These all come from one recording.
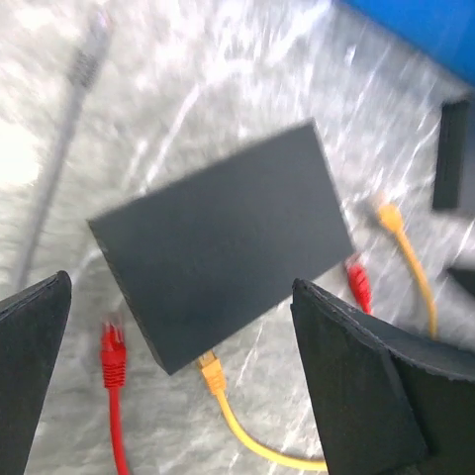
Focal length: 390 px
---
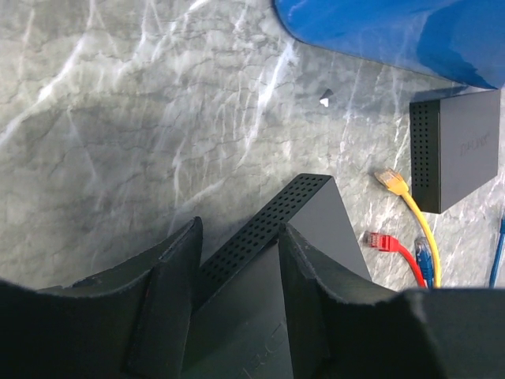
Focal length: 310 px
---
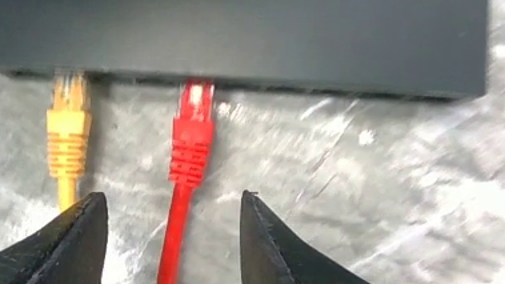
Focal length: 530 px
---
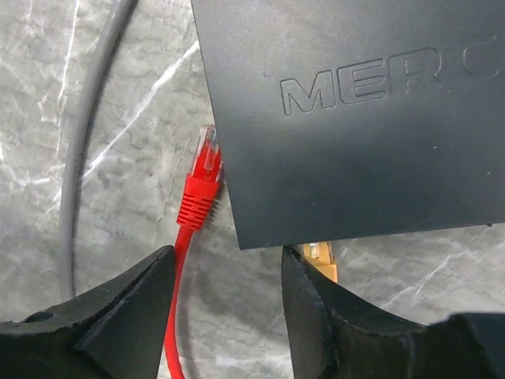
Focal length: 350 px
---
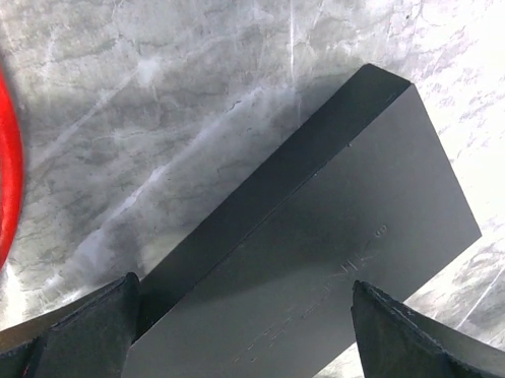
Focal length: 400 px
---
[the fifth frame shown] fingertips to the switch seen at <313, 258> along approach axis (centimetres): 0.8
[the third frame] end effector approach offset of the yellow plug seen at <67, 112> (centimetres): 3.9
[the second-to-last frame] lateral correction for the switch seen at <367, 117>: right
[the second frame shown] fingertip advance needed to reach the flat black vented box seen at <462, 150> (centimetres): 13.4
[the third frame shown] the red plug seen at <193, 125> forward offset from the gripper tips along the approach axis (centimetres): 3.4
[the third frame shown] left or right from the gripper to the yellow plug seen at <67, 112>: left
